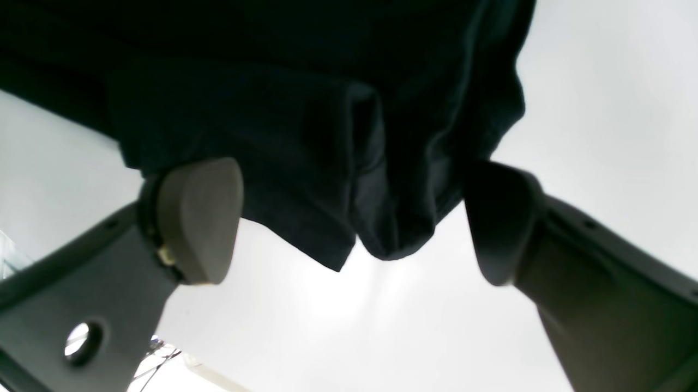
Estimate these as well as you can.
What's the camera's distance to point (253, 38)? -> Maybe 0.161 m.
Find the real distance, not the image one, between point (692, 142) and point (542, 23). -> It comes to 0.112 m.
Point (72, 231) — depth? -> Estimated at 0.273 m.
Where along the depth axis is point (692, 142), counting from the camera? -> Around 0.171 m.
Compute the depth of point (525, 338) in camera coordinates. -> Estimated at 0.206 m.
What depth does the camera see point (695, 231) at? -> That's 0.177 m.
need distance point (72, 231) to point (39, 165) -> Looks like 0.068 m.
Guess how far point (542, 23) is from the lens. -> Roughly 0.180 m from the viewpoint.
